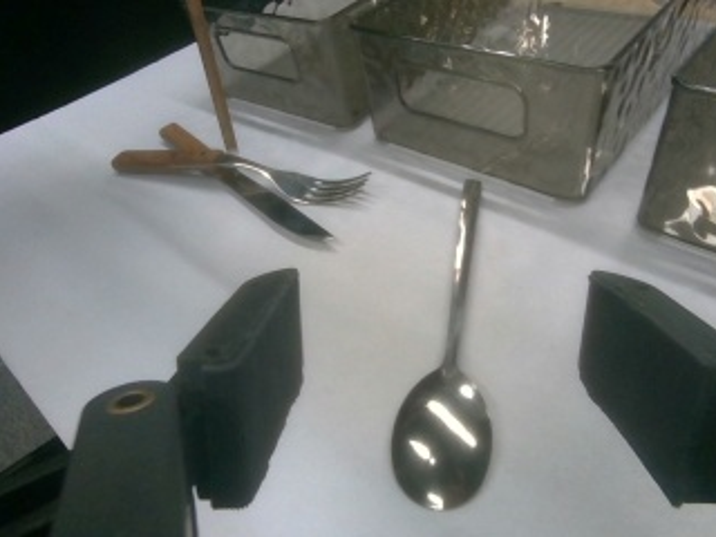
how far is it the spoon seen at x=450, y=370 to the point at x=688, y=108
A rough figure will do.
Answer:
141 millimetres
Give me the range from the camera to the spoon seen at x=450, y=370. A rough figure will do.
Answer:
Depth: 199 millimetres.
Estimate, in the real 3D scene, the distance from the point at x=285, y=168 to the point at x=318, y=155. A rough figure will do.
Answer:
About 25 millimetres.
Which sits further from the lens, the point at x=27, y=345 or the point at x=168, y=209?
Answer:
The point at x=168, y=209 is the more distant one.
